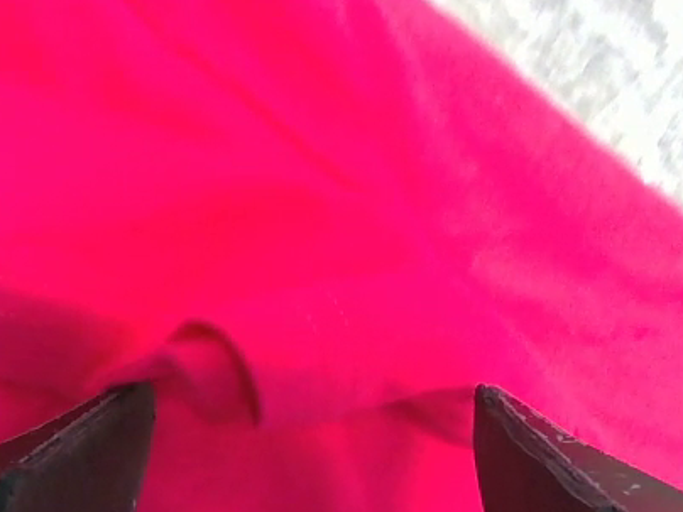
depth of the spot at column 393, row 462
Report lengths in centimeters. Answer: around 18.5 cm
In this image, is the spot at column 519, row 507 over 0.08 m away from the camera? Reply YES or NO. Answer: YES
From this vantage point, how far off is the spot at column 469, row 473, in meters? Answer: around 0.198 m
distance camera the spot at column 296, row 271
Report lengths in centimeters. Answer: around 16.2 cm
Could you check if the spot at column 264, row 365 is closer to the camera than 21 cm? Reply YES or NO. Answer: YES
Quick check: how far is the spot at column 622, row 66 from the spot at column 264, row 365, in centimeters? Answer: around 18.0 cm
